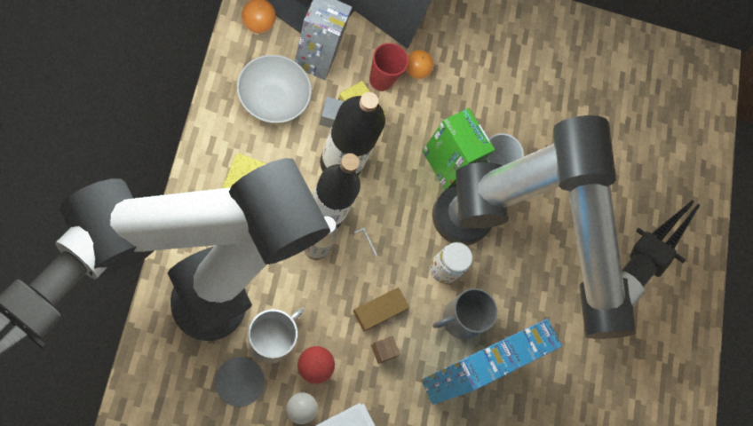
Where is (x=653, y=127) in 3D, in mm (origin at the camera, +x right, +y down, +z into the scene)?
(619, -192, 1961)

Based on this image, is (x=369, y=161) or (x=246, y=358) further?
(x=369, y=161)

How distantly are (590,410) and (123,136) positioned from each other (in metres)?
1.538

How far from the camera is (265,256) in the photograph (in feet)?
4.015

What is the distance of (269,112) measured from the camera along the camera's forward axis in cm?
178.6

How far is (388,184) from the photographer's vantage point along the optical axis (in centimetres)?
179.6

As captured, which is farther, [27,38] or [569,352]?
[27,38]

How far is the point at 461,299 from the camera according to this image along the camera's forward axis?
5.738 feet

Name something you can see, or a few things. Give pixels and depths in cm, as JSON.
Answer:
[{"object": "jar", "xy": [451, 263], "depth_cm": 166.2}, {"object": "block", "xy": [385, 350], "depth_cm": 165.4}]

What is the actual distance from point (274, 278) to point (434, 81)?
55.7cm

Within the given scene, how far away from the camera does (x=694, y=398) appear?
1789mm

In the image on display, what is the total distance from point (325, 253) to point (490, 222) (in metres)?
0.321

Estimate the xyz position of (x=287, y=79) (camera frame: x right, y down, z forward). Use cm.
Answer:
(-18.4, -27.6, 180.6)

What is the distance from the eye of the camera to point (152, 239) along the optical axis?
129.5cm

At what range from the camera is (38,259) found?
7.851 feet

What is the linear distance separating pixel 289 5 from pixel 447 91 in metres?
0.382

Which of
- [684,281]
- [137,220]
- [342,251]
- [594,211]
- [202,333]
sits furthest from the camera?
[684,281]

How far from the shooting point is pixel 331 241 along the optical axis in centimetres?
161.6
